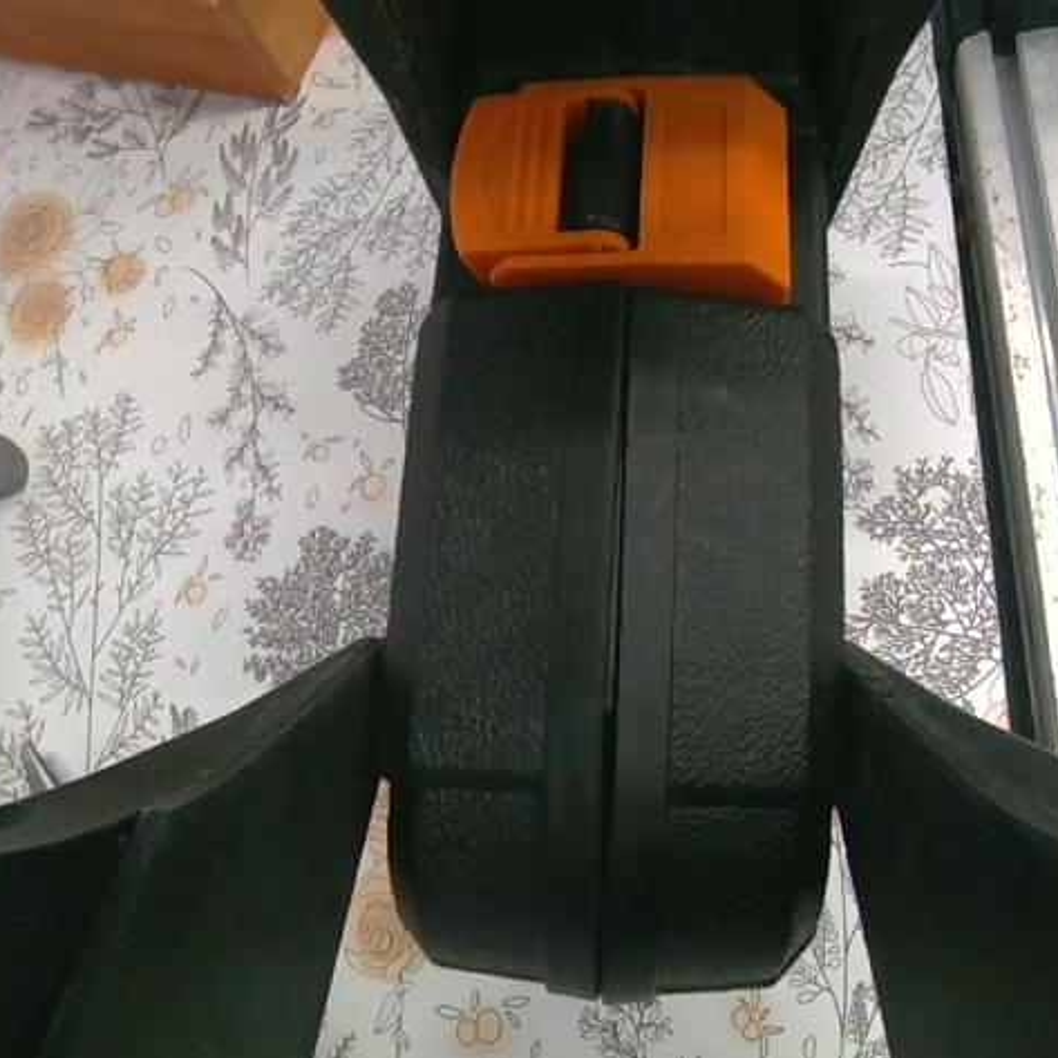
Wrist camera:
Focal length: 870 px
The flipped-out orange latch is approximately 53 mm in width.
